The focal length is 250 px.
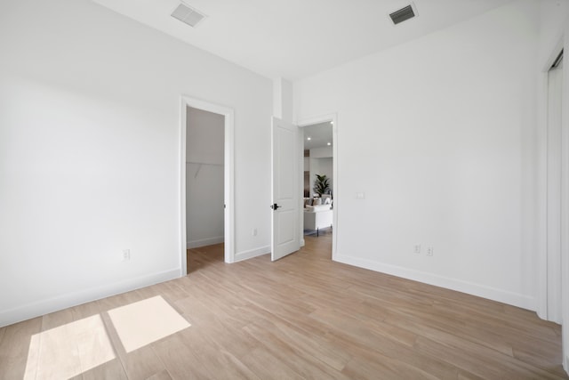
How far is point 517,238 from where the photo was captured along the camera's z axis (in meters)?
2.61

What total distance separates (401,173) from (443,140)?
2.06ft

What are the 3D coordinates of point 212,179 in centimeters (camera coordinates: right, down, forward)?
(-154, -23, 534)

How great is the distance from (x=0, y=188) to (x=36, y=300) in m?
1.09

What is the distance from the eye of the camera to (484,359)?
1.79m

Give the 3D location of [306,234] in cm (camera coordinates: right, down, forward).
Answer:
(55, 111, 621)

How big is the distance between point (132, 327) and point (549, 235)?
392 cm

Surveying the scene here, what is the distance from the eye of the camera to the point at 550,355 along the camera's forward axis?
5.99 feet

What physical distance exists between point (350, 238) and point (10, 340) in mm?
3818

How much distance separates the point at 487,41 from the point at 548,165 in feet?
4.96

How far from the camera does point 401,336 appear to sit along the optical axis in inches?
81.0

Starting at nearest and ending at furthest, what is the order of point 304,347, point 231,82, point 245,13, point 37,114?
1. point 304,347
2. point 37,114
3. point 245,13
4. point 231,82

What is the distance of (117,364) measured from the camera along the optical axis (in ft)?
5.69

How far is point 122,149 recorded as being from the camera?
2.87 meters

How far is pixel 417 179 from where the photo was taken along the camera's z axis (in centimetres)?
328

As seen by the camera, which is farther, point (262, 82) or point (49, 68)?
point (262, 82)

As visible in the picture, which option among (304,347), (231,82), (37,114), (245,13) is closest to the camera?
(304,347)

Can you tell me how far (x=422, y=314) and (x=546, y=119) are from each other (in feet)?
7.15

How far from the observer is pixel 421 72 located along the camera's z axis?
10.6 feet

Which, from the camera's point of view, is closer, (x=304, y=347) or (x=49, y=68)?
(x=304, y=347)

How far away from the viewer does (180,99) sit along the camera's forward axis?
3.35 m

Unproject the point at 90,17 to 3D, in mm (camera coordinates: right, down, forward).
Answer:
(-2077, -1844, 2648)

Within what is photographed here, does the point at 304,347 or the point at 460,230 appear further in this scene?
the point at 460,230
